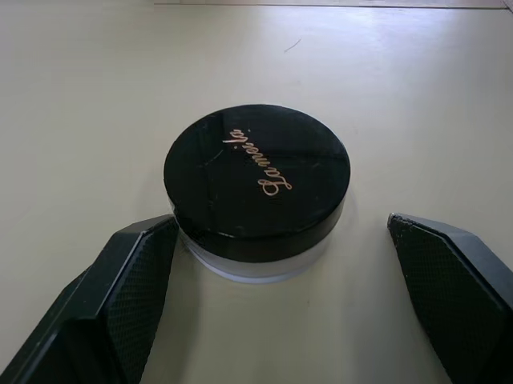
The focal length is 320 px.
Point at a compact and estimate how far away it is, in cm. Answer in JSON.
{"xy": [257, 174], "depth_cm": 8.4}
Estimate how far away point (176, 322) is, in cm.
9.0
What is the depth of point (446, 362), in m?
0.070
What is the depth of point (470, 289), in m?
0.063
